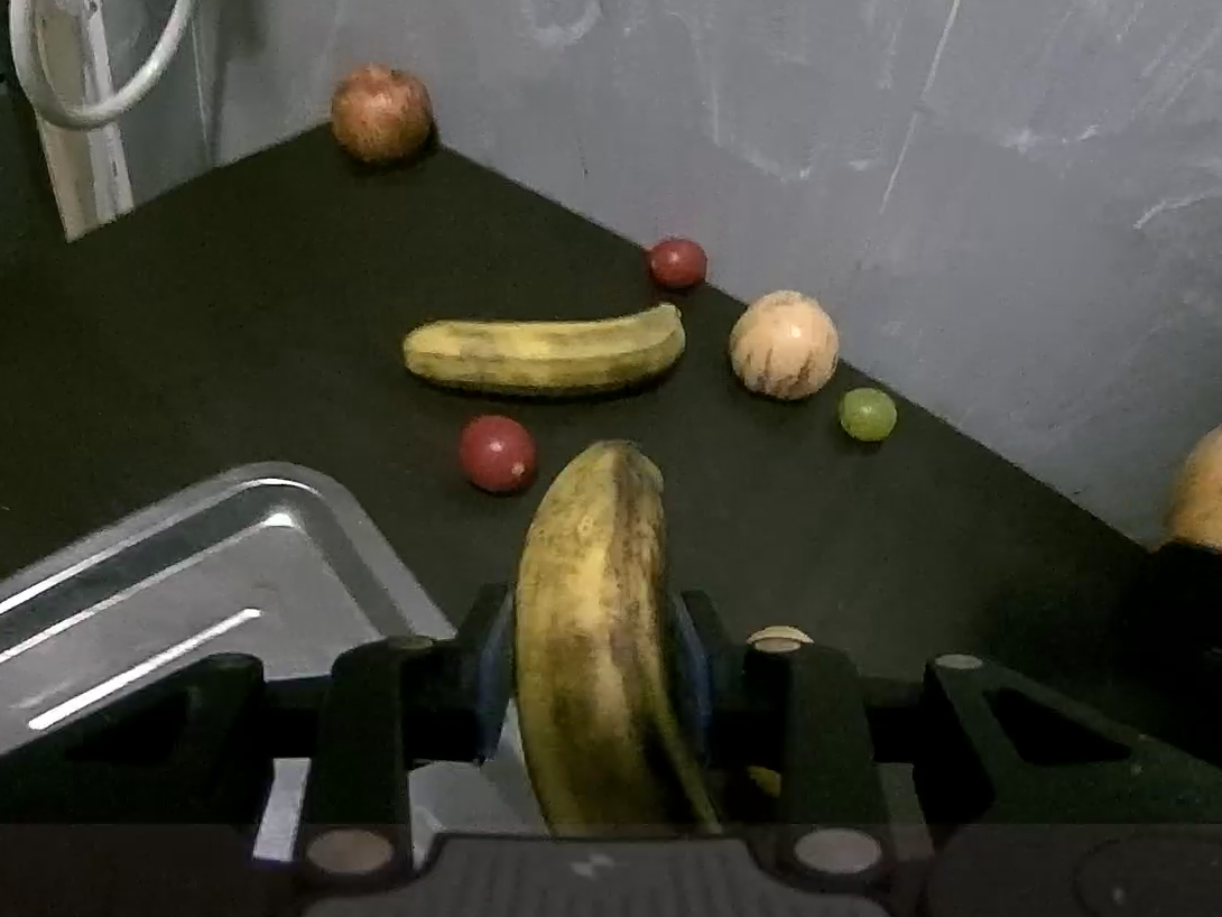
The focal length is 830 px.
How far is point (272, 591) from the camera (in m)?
0.287
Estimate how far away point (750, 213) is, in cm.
42.2
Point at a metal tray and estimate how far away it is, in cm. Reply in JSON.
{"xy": [136, 619], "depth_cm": 26.8}
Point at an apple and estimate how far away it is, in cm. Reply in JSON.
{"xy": [381, 112], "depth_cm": 46.2}
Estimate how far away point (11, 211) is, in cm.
90.2
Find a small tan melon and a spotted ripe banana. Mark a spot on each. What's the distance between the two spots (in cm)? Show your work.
Small tan melon: at (785, 343), depth ≈ 37.4 cm
Spotted ripe banana: at (596, 619), depth ≈ 14.5 cm
Offset across the image ≈ 10.9 cm
Depth offset = 37.4 − 14.5 = 22.9 cm
Distance = √(offset across the image² + depth offset²) = √(10.9² + 22.9²) = 25.4 cm
